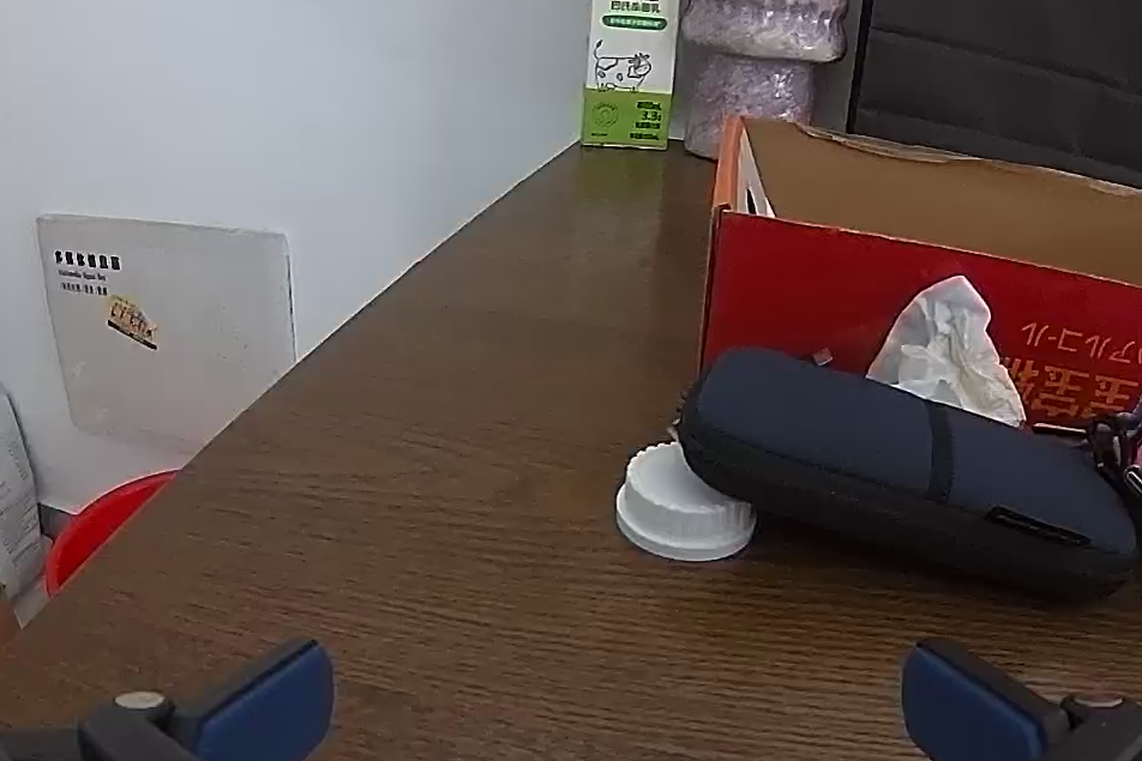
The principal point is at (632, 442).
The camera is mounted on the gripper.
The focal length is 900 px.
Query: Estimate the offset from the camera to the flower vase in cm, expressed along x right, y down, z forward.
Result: (11.0, -31.6, 63.5)
